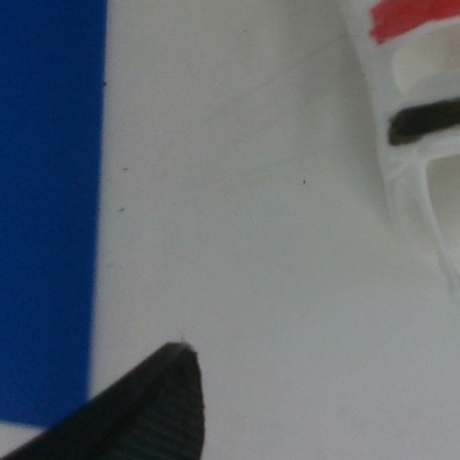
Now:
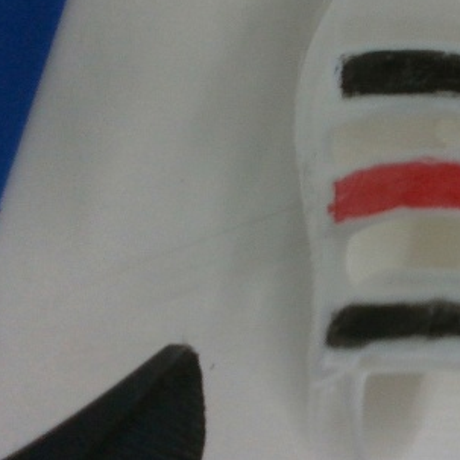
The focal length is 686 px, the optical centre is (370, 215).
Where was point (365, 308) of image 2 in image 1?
[414, 110]
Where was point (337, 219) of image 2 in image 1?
[379, 41]
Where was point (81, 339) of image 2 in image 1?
[195, 176]
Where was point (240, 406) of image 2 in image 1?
[331, 207]
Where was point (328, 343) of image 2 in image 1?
[391, 143]
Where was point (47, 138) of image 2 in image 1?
[127, 17]
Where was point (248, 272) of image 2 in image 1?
[314, 99]
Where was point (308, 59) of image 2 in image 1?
out of view
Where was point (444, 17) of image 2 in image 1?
out of view
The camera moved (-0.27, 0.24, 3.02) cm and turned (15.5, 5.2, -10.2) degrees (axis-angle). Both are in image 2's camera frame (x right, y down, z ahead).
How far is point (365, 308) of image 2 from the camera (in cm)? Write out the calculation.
In image 1: (414, 110)
Lens distortion: small
Corrected for the turn = (414, 110) rotated by (-15.5, -5.2, 10.2) degrees = (353, 300)
Disparity in x = 353 - 365 = -12 px
Pixels from centre = 353 - 370 = -17 px
Depth = (focal length · move right - pixels from centre · move ahead) / disparity = (686 · (-0.27) - (-17) · 3.02) / (-12) = (-185.22 - (-51.34)) / (-12) = -133.88 / (-12) = 11.2 cm
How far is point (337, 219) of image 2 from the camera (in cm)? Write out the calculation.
In image 1: (379, 41)
Lens distortion: small
Corrected for the turn = (379, 41) rotated by (-15.5, -5.2, 10.2) degrees = (331, 228)
Disparity in y = 228 - 219 = 9 px, too small to triangulate
Depth ≈ 12.9 cm
